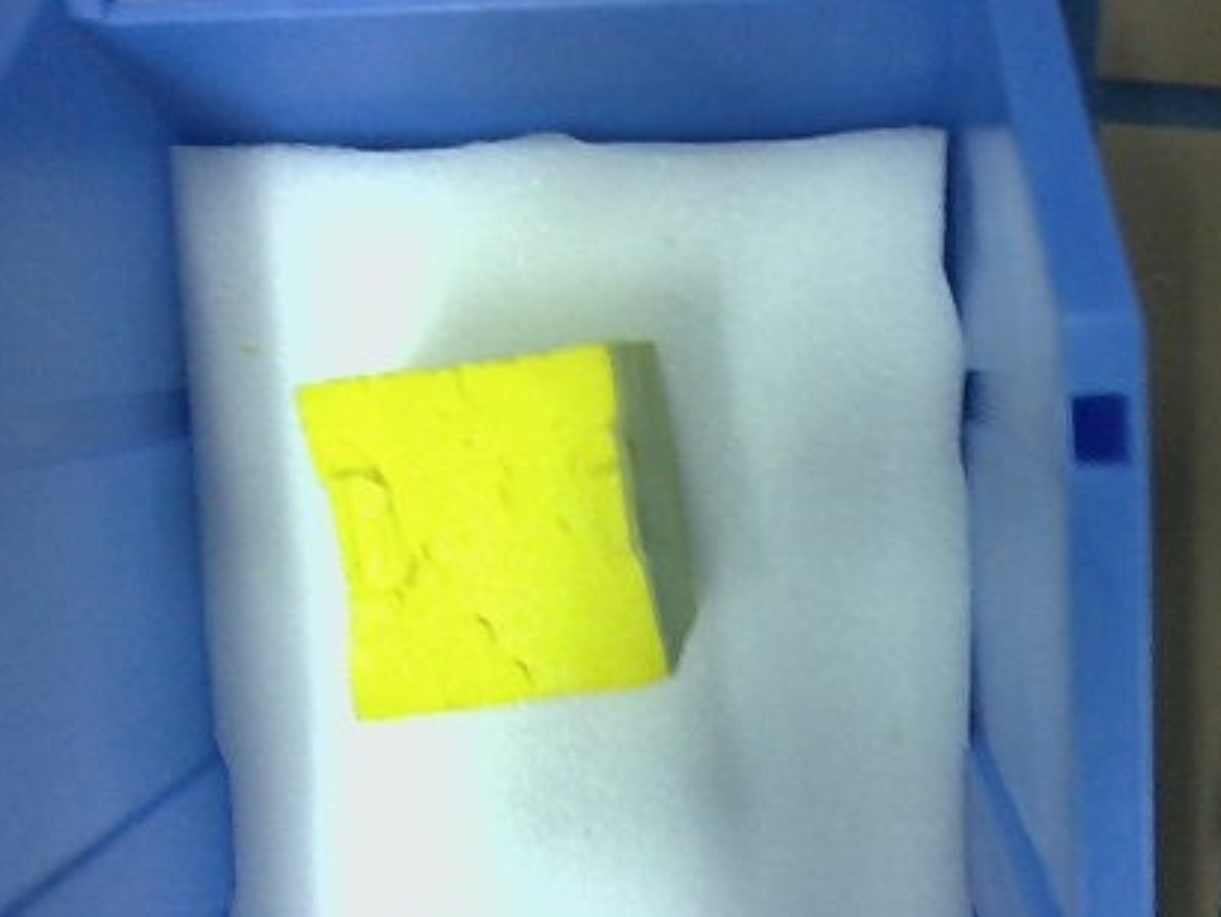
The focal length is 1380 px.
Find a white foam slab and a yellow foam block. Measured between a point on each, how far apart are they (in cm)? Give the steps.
White foam slab: at (695, 873), depth ≈ 31.4 cm
Yellow foam block: at (504, 492), depth ≈ 25.0 cm
Difference in the image plane ≈ 9.3 cm
Depth difference = 31.4 - 25.0 = 6.4 cm
Straight-line distance = sqrt(difference in the image plane^2 + depth difference^2) = sqrt(9.3^2 + 6.4^2) = 11.3 cm
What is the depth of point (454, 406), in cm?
24.9
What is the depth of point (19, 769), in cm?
24.6
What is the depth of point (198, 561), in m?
0.31
